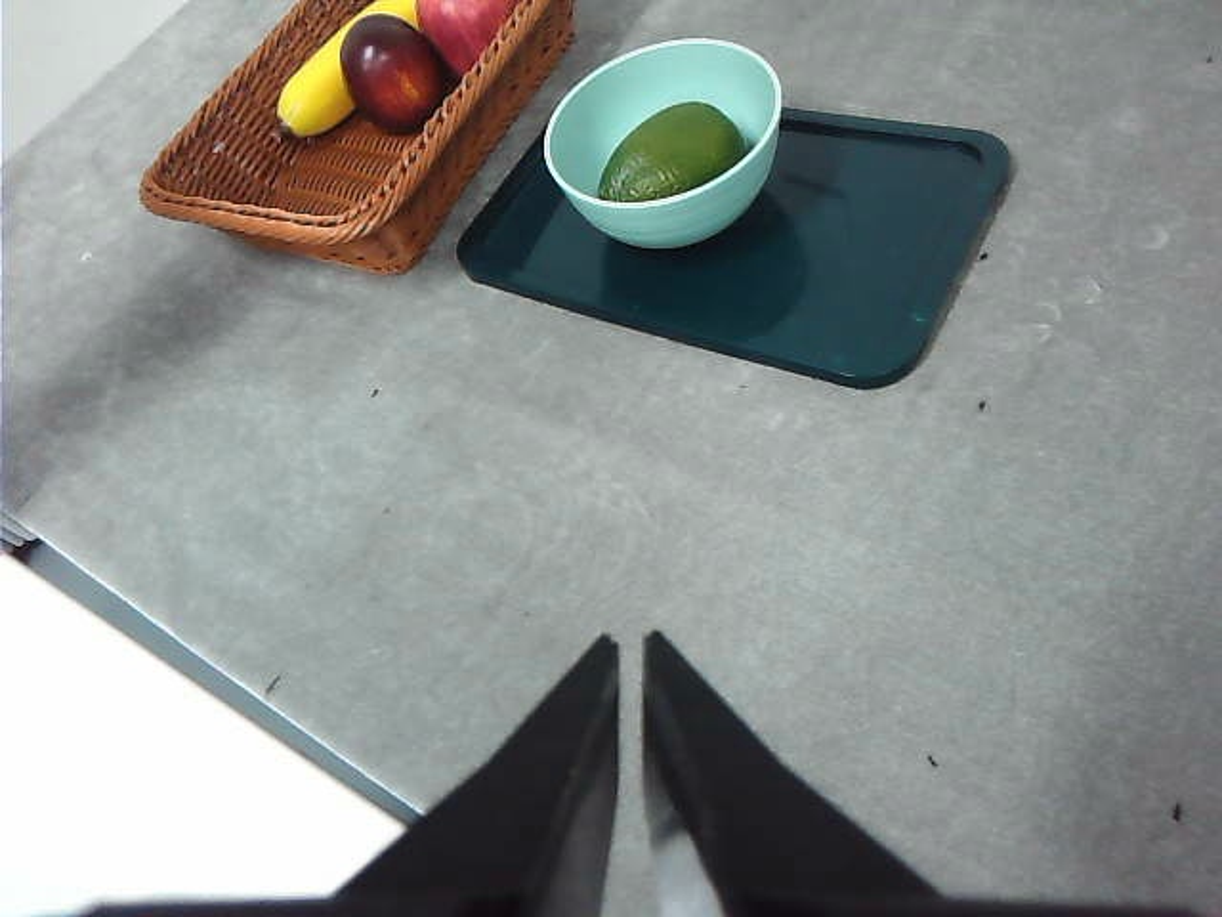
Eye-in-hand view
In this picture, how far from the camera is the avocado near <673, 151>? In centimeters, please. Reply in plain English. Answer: Seen from the camera, the avocado near <673, 151> lies at a depth of 42.2 cm.
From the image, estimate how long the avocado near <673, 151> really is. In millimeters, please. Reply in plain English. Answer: The maximum extent of the avocado near <673, 151> is roughly 74 mm.
